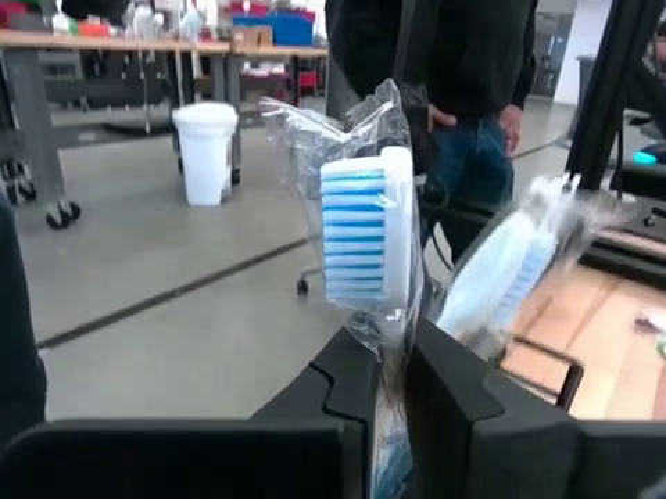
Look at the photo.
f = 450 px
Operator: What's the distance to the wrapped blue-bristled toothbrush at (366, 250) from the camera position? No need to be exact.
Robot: 3 in.
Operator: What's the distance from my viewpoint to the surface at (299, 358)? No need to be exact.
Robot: 63 in.
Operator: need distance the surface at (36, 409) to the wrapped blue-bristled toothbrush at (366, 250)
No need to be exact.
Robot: 33 in.
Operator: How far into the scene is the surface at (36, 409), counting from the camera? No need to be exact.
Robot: 29 in.
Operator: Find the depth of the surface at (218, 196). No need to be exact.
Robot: 116 in.
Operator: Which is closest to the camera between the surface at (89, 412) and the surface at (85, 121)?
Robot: The surface at (89, 412).
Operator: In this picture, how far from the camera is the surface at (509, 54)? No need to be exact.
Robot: 40 in.
